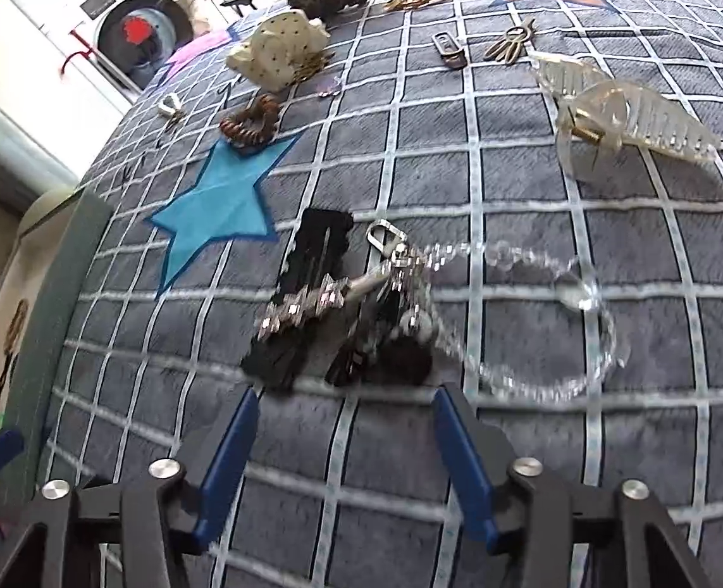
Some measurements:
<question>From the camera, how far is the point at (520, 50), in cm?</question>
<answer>Depth: 19.4 cm.</answer>
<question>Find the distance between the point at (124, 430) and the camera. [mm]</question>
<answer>Roughly 174 mm.</answer>
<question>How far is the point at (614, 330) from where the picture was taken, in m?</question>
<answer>0.113 m or so.</answer>
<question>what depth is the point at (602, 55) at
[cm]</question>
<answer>Roughly 17.0 cm.</answer>
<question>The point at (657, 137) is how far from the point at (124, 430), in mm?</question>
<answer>Approximately 303 mm.</answer>
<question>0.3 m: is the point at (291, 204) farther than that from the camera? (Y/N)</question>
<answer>N</answer>
